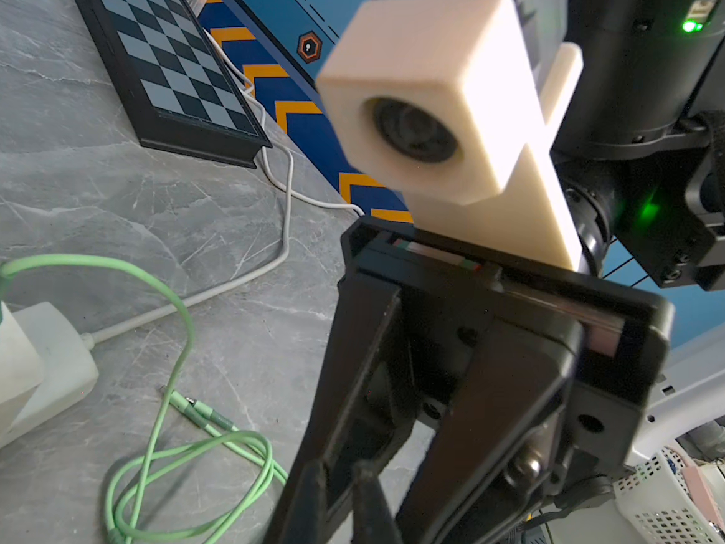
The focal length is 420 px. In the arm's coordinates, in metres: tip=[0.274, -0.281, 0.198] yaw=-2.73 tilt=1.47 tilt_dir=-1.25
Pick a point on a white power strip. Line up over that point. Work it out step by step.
White power strip: at (70, 376)
Spot straight below the gripper: below the image
Offset right in the image ~ -0.055 m
Offset up in the image ~ 0.095 m
Image right, in the arm's axes = (cos(yaw), sin(yaw)) = (cos(-2.73), sin(-2.73)) = (-0.916, -0.400)
Image up, in the arm's axes = (-sin(yaw), cos(yaw)) = (0.400, -0.916)
Move = offset right * image right + offset up * image up = -0.055 * (-0.916, -0.400) + 0.095 * (0.400, -0.916) = (0.088, -0.065) m
New position = tip + move = (0.274, -0.281) + (0.088, -0.065) = (0.362, -0.346) m
Length of the move = sqrt(0.088**2 + (-0.065)**2) = 0.109 m
Lined up already (within 0.02 m)? 0.109 >= 0.02, so no
